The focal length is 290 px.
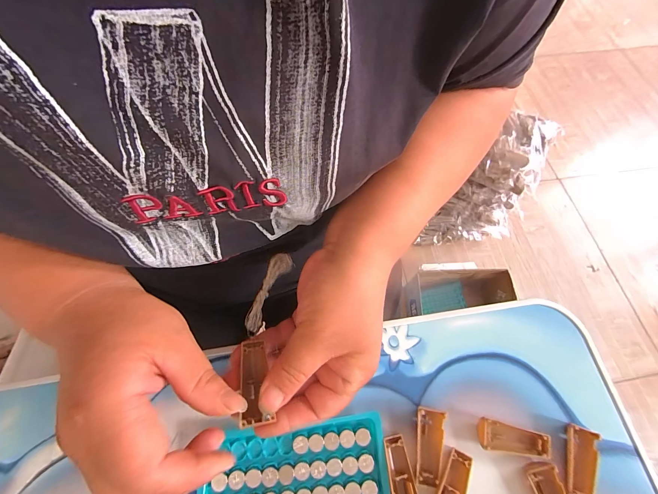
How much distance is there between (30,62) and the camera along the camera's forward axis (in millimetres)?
110

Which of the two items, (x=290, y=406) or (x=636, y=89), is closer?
(x=290, y=406)

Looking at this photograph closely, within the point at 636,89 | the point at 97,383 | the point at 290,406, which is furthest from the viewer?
the point at 636,89

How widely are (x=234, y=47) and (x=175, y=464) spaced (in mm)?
191

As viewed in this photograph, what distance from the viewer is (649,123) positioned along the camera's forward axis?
109.2 centimetres

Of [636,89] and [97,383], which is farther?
[636,89]

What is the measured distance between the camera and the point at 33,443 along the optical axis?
214mm

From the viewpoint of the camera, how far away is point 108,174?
0.458 ft

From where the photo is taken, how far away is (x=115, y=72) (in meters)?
0.12

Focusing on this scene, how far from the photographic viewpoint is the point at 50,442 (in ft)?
0.71

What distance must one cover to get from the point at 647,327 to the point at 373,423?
1060 millimetres

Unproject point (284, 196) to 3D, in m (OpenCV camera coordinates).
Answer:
(-0.027, -0.031, 0.173)

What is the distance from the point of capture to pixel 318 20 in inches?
4.72

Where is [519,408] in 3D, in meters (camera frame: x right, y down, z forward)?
(0.153, 0.130, 0.231)

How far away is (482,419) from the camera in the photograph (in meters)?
0.22

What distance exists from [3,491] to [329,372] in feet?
0.82

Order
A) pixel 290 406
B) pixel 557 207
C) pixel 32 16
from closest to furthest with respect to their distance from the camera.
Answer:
pixel 32 16 < pixel 290 406 < pixel 557 207

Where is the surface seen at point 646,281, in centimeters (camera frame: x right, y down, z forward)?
(98.9, 10.7, 89.3)

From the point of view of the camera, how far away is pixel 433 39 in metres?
0.14

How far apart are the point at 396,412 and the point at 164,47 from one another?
269 mm

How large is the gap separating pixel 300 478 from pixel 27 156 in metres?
0.25

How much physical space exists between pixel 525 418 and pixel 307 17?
0.30 metres

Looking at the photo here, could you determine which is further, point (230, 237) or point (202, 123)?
point (230, 237)
